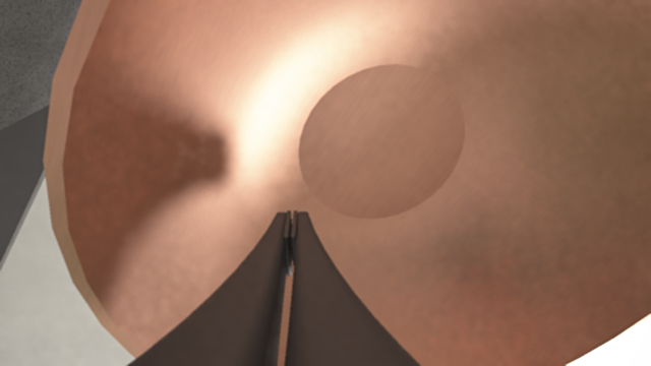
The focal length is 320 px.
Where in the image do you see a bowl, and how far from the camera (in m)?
(387, 151), 0.144 m

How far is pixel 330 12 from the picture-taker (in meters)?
0.101

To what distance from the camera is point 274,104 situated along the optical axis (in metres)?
0.122

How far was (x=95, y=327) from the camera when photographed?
0.613 ft

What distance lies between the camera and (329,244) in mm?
162

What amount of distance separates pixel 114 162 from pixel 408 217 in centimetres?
13.0

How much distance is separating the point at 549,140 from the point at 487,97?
0.102 ft

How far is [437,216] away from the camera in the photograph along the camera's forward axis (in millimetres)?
164

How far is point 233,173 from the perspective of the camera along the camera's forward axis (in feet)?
0.410

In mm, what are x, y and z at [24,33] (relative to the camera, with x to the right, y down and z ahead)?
(-544, -272, 578)

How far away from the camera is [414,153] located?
0.478ft

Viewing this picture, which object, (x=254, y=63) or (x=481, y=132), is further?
(x=481, y=132)

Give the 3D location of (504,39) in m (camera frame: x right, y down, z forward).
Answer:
(0.063, -0.051, 0.113)

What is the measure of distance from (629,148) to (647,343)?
285 mm

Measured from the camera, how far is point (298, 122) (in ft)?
0.429

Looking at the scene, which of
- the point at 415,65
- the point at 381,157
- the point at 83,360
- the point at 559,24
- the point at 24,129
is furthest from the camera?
the point at 24,129

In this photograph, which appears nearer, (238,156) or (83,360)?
(238,156)

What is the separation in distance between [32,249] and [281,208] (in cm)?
12.2
